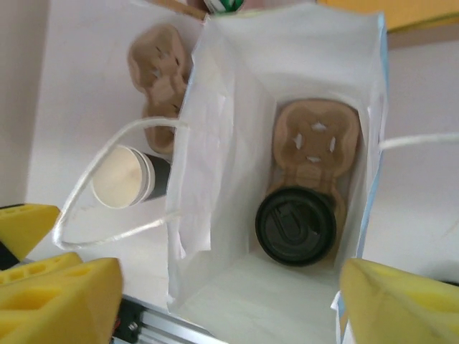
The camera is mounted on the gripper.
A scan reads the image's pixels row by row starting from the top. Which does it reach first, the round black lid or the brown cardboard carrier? the brown cardboard carrier
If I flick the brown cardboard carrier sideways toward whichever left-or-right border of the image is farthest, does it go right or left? left
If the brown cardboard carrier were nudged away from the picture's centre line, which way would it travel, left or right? right
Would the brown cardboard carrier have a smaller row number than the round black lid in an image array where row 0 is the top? yes
